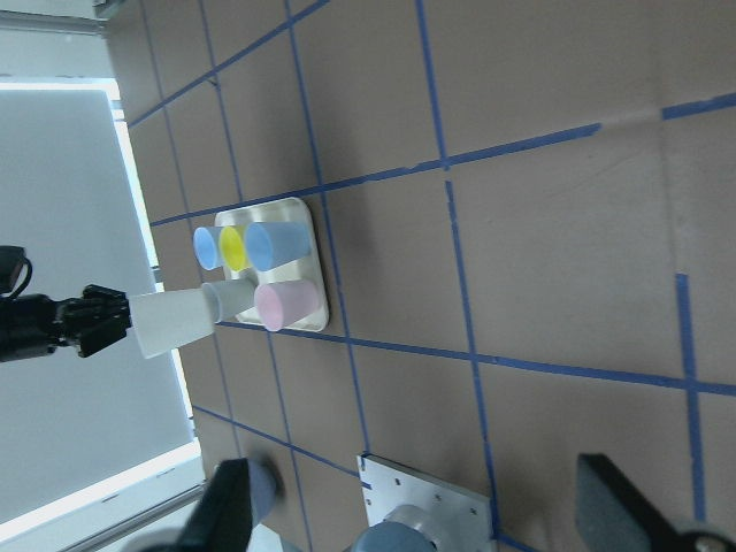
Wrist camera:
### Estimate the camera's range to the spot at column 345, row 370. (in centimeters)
86.3 cm

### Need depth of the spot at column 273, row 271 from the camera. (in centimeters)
94.9 cm

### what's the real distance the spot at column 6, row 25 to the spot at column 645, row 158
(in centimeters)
129.8 cm

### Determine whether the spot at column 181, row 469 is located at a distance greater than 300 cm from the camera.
no

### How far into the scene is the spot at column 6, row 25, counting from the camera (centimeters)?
113.7 cm

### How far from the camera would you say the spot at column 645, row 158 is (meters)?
0.466 m

